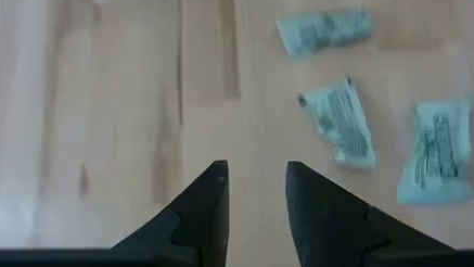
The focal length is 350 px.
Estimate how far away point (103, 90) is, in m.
0.277
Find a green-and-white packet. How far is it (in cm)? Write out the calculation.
Location: (330, 104)
Endpoints: (324, 88), (352, 166)
Size in the image = sqrt((352 - 324)^2 + (166 - 88)^2) = 83 px
Actual size ≈ 4.9 cm
Distance = focal length * actual size / size in the image = 350 * 4.9 / 83 = 20.7 cm
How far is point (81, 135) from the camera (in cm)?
27.3
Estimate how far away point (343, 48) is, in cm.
21.6
